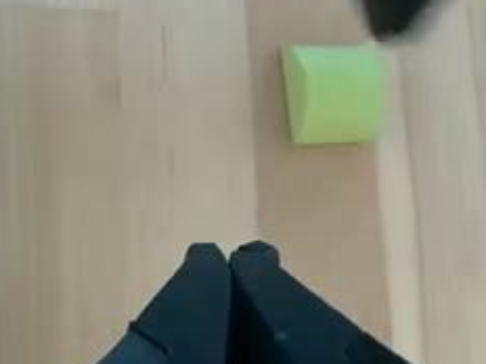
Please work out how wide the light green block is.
about 3.6cm

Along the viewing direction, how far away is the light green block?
about 23.9cm

